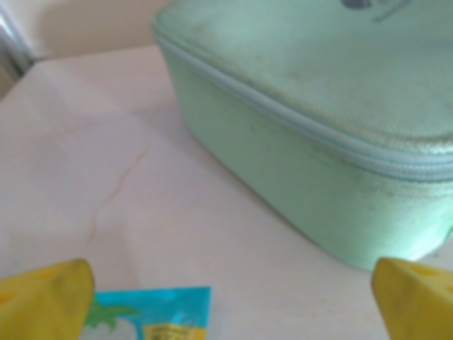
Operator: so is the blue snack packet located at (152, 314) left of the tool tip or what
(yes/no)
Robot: Yes
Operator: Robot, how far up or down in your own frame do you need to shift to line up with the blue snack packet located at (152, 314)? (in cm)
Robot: That's 5.1 centimeters down, gripper frame.
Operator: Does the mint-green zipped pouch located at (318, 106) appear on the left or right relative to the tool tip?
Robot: Right.
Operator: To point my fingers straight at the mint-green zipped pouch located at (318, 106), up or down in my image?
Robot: Head up to aim at the mint-green zipped pouch located at (318, 106).
